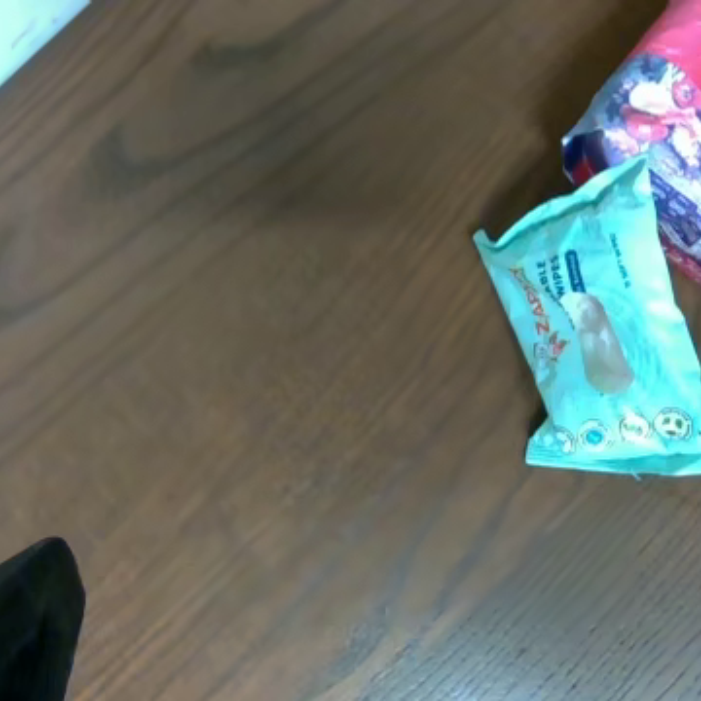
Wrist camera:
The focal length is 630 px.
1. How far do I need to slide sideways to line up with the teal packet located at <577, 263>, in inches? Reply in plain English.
For the fingers to line up with the teal packet located at <577, 263>, the hand should shift 3.0 in right.
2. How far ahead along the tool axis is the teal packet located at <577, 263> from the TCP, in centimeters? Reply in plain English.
Measured along the approach axis, the fingertips are short of the teal packet located at <577, 263> by 17.1 cm.
